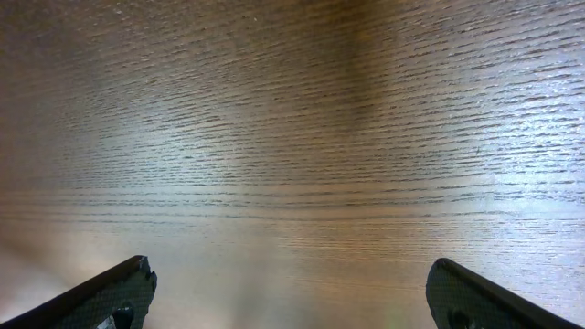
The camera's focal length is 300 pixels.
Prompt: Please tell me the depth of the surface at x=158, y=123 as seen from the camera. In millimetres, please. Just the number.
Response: 142

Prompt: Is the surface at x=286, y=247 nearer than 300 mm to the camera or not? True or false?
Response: True

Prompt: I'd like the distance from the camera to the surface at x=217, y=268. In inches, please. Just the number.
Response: 9.2

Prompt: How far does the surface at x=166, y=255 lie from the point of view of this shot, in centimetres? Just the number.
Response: 23.9

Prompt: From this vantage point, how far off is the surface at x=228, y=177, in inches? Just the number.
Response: 6.2

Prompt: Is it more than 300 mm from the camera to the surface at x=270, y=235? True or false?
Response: False

